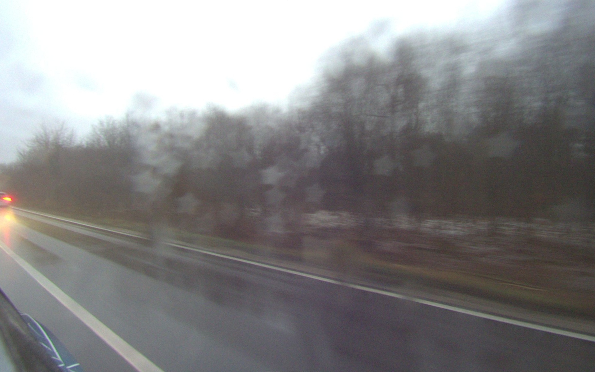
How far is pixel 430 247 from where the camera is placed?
55.0ft

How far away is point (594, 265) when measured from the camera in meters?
11.8

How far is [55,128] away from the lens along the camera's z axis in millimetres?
50729

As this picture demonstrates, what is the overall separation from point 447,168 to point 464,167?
4.89m

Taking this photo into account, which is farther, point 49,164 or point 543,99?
point 49,164

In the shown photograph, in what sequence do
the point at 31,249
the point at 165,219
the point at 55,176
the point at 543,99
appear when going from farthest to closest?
the point at 55,176, the point at 165,219, the point at 543,99, the point at 31,249

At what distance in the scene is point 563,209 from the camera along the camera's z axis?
45.1 feet

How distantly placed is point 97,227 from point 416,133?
630 inches

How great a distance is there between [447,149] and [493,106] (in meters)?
2.68

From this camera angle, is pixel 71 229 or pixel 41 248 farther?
pixel 71 229

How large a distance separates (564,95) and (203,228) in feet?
56.5

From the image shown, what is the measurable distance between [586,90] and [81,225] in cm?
1975

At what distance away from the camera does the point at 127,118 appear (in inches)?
1567

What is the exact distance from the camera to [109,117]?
4406 centimetres

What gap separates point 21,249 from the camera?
26.7 feet

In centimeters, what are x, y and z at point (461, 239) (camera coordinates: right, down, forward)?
(1106, 346, 2026)

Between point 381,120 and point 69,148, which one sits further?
point 69,148

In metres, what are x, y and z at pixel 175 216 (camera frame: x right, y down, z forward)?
(-7.59, 1.98, 19.94)

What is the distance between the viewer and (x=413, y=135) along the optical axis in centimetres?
1337

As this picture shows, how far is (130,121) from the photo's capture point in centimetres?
3494

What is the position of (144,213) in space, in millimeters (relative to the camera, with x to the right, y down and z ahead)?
(-11092, 2040, 23094)

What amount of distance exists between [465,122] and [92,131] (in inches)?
1850

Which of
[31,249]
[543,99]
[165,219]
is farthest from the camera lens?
[165,219]
